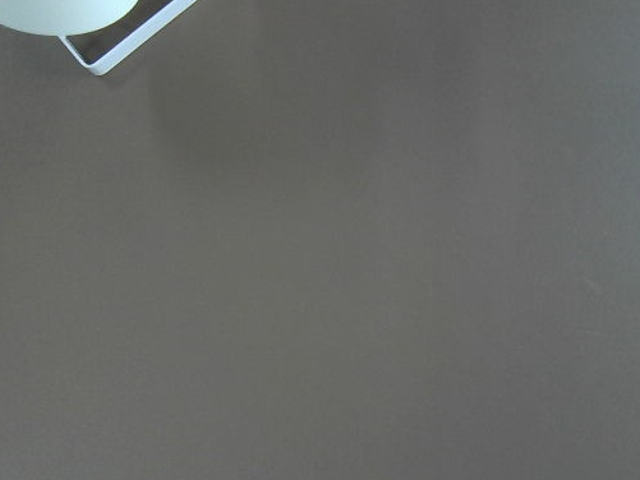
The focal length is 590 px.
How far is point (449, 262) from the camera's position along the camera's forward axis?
0.316m

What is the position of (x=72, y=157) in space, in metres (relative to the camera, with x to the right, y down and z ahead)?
(-0.126, -0.042, 0.311)

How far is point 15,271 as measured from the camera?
0.309 m

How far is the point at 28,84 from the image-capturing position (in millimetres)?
310

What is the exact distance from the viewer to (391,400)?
31.5 cm

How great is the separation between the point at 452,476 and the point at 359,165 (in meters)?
0.175

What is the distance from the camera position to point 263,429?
312mm

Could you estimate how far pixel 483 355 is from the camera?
12.45 inches

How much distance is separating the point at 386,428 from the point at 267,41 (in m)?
0.214

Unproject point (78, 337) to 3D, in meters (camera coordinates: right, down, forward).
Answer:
(-0.123, 0.050, 0.310)

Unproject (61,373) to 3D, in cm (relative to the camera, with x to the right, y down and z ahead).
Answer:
(-13.2, 6.8, 30.9)

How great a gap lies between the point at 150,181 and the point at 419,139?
0.143 m

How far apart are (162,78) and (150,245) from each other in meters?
0.086

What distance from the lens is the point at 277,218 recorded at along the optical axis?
1.029 ft

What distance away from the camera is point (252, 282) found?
0.313m

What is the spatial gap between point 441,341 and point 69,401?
0.642 feet

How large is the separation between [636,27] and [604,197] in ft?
0.310

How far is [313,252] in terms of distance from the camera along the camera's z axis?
0.314 metres
